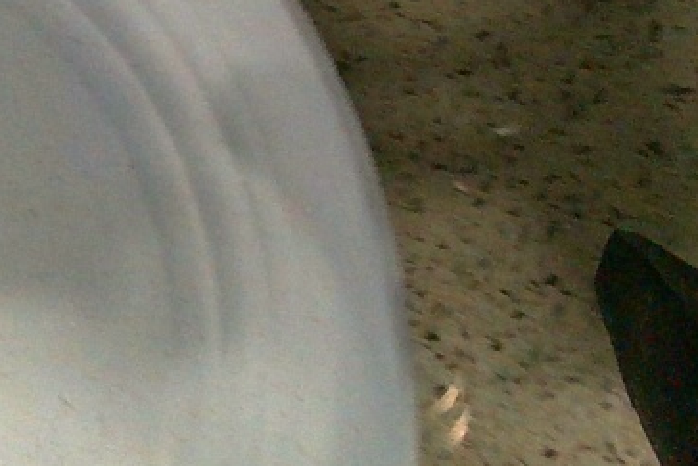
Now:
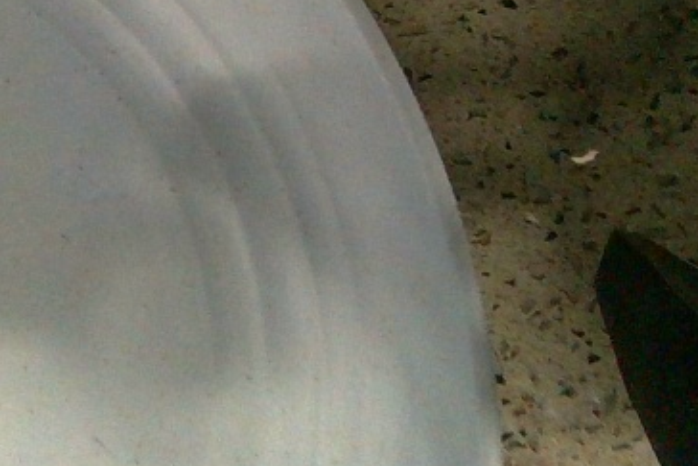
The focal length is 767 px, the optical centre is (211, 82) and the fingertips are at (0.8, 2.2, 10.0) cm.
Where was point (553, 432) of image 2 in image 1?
[483, 383]
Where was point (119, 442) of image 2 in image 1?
[85, 401]
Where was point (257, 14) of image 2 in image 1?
[205, 5]
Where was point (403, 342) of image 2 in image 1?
[337, 310]
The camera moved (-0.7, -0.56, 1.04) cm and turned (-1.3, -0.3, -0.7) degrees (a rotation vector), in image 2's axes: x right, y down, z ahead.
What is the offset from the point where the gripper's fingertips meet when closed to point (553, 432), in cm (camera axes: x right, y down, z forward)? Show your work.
Match in image 1: (483, 383)
Lens distortion: small
Corrected for the turn = (483, 383) rotated by (1.3, 0.3, 0.7) degrees = (482, 367)
Disparity in x = 482 − 553 = -71 px
Pixels from centre = 482 − 211 = 271 px
Depth = (focal length × move right − pixels from centre × move ahead) / disparity = (767 × (-0.7) − 271 × 1.04) / (-71) = (-536.9 − 281.84) / (-71) = -818.74 / (-71) = 11.5 cm
Right of the camera = (x − centre x) × depth / focal length = (553 − 211) × 11.5 / 767 = 5.1 cm
Down from the camera = (y − centre y) × depth / focal length = (432 − 82) × 11.5 / 767 = 5.2 cm
From the fingertips = (right, down, depth) − fingertips = (5.1, 5.2, 11.5) − (0.8, 2.2, 10.0) = (4.3, 3.0, 1.5) cm
Between the fingers? no
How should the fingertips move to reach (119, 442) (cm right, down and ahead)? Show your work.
Match in image 1: (85, 401)
Lens distortion: small
Corrected for the turn = (85, 401) rotated by (1.3, 0.3, 0.7) degrees = (87, 379)
Disparity in y = 379 − 442 = -63 px
Pixels from centre = 379 − 82 = 297 px
Depth = (focal length × move down − pixels from centre × move ahead) / disparity = (767 × (-0.56) − 297 × 1.04) / (-63) = (-429.52 − 308.88) / (-63) = -738.4 / (-63) = 11.7 cm
Right of the camera = (x − centre x) × depth / focal length = (119 − 211) × 11.7 / 767 = -1.4 cm
Down from the camera = (y − centre y) × depth / focal length = (442 − 82) × 11.7 / 767 = 5.5 cm
From the fingertips = (right, down, depth) − fingertips = (-1.4, 5.5, 11.7) − (0.8, 2.2, 10.0) = (-2.2, 3.3, 1.7) cm
Between the fingers? no
